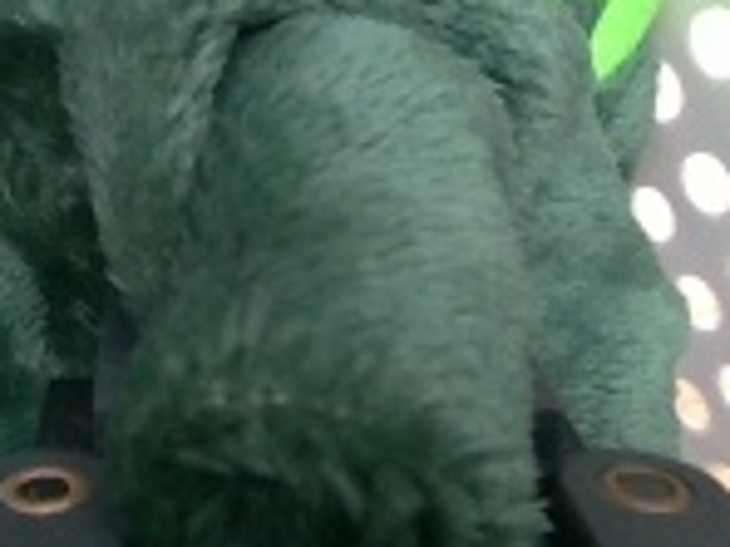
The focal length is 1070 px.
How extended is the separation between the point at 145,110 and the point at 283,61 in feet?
0.036

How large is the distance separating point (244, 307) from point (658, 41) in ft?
0.277

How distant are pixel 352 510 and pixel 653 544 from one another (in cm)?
2.0

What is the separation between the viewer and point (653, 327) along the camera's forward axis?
113mm

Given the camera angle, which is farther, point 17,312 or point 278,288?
point 17,312

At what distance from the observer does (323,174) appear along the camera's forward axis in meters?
0.075

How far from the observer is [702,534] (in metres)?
0.074

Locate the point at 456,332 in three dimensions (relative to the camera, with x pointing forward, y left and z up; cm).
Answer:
(7.3, -0.6, -0.4)

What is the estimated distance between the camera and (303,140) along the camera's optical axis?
7.6cm

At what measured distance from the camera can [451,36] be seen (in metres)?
0.086

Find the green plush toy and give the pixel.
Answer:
(214, 234)

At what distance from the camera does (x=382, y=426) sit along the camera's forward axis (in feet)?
0.219

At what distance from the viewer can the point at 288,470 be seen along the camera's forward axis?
6.7 centimetres

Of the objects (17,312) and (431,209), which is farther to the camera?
(17,312)

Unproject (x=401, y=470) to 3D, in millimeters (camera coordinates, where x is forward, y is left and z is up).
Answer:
(67, -2, -12)

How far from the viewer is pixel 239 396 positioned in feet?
0.219
